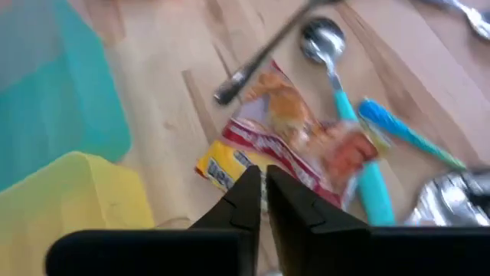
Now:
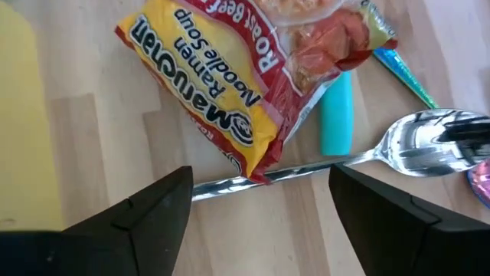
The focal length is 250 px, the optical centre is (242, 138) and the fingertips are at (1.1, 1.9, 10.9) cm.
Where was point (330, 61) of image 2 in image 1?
[352, 167]
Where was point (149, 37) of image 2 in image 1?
[220, 173]
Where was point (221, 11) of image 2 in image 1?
[265, 146]
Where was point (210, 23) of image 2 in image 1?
[259, 155]
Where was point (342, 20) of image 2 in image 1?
[352, 142]
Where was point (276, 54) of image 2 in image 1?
[311, 175]
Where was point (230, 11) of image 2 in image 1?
[271, 146]
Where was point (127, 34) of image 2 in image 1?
[204, 172]
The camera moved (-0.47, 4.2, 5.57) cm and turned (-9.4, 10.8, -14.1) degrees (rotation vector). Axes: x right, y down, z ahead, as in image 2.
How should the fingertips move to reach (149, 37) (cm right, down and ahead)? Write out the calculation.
Match in image 1: (220, 173)
Lens distortion: small
Corrected for the turn = (220, 173) rotated by (9.4, -10.8, 14.1) degrees = (169, 120)
Parallax in y = 120 - 37 = 83 px
Pixels from centre = 120 - 138 = -18 px
Depth = (focal length * move down - pixels from centre * move ahead) / parallax = (250 * 4.2 - (-18) * 5.57) / 83 = (1050 - (-100.26)) / 83 = 1150.26 / 83 = 13.9 cm
Right of the camera = (x - centre x) * depth / focal length = (149 - 242) * 13.9 / 250 = -5.2 cm
Down from the camera = (y - centre y) * depth / focal length = (37 - 138) * 13.9 / 250 = -5.6 cm
From the fingertips = (right, down, depth) - fingertips = (-5.2, -5.6, 13.9) - (1.1, 1.9, 10.9) = (-6.3, -7.5, 3.0) cm
Would the fingertips close on that exact spot? no
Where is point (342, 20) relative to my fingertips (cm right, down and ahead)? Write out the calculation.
Match in image 1: (352, 142)
Lens distortion: small
Corrected for the turn = (352, 142) rotated by (9.4, -10.8, 14.1) degrees = (301, 122)
Parallax in y = 122 - 20 = 102 px
Pixels from centre = 122 - 138 = -16 px
Depth = (focal length * move down - pixels from centre * move ahead) / parallax = (250 * 4.2 - (-16) * 5.57) / 102 = (1050 - (-89.12)) / 102 = 1139.12 / 102 = 11.2 cm
Right of the camera = (x - centre x) * depth / focal length = (342 - 242) * 11.2 / 250 = 4.5 cm
Down from the camera = (y - centre y) * depth / focal length = (20 - 138) * 11.2 / 250 = -5.3 cm
From the fingertips = (right, down, depth) - fingertips = (4.5, -5.3, 11.2) - (1.1, 1.9, 10.9) = (3.4, -7.2, 0.3) cm
Would the fingertips close on that exact spot? no
